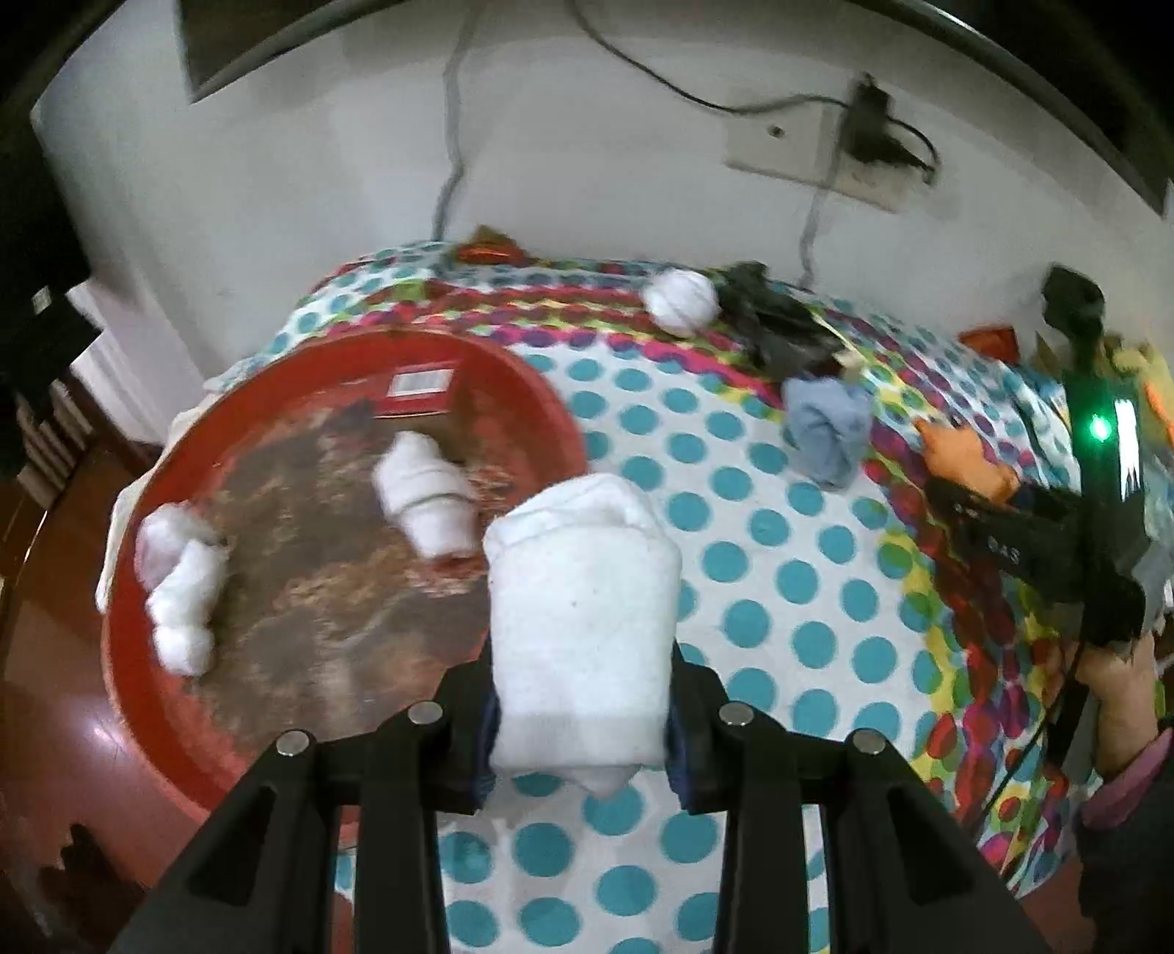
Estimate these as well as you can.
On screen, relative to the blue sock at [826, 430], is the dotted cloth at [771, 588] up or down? down
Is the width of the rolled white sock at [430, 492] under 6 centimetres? yes
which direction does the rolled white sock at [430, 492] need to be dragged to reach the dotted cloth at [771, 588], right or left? right
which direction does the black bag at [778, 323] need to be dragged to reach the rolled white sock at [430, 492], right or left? left
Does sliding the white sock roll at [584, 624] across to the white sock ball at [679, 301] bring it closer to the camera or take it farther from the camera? farther
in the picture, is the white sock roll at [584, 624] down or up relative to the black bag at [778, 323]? down
